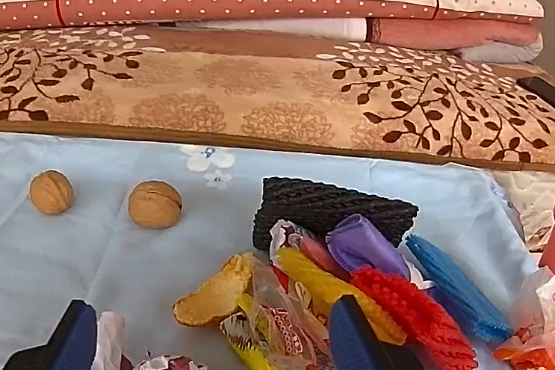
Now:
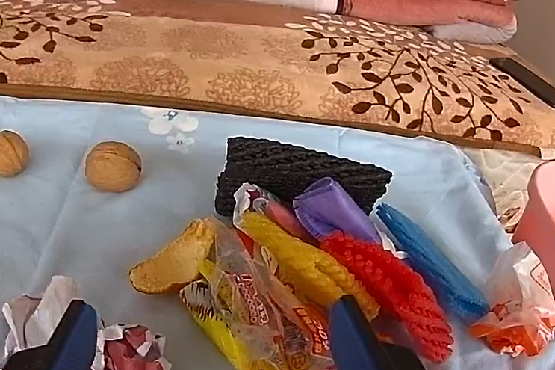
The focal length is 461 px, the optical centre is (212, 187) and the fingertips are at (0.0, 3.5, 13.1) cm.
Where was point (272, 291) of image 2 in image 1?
[305, 323]
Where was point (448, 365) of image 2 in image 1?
out of view
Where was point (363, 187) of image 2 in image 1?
[391, 221]
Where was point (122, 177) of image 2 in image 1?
[163, 215]
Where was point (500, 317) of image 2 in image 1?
[523, 340]
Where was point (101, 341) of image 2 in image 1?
out of view
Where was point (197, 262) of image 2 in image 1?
[236, 296]
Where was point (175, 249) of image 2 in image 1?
[216, 284]
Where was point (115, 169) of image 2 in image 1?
[157, 208]
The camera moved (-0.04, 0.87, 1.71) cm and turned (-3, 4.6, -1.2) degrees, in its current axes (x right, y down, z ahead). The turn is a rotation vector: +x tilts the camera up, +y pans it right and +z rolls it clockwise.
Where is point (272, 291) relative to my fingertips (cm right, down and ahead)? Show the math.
In image 1: (305, 323)
Lens distortion: small
With the camera's turn undone = (305, 323) rotated by (3, -4.6, 1.2) degrees = (263, 297)
Disparity in x = 263 − 272 = -9 px, too small to triangulate
Depth ≈ 19.6 cm
Right of the camera = (x − centre x) × depth / focal length = (272 − 212) × 19.6 / 461 = 2.6 cm
Down from the camera = (y − centre y) × depth / focal length = (291 − 187) × 19.6 / 461 = 4.4 cm
From the fingertips = (right, down, depth) − fingertips = (2.6, 4.4, 19.6) − (0.0, 3.5, 13.1) = (2.6, 0.9, 6.5) cm
Between the fingers? no
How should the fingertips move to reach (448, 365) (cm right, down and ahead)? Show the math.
In image 1: out of view, so can't triangulate
Depth ≈ 22.3 cm
Right of the camera ≈ 13.4 cm
Down from the camera ≈ 10.1 cm
From the fingertips = (right, down, depth) − fingertips = (13.4, 10.1, 22.3) − (0.0, 3.5, 13.1) = (13.4, 6.6, 9.2) cm
Between the fingers? no
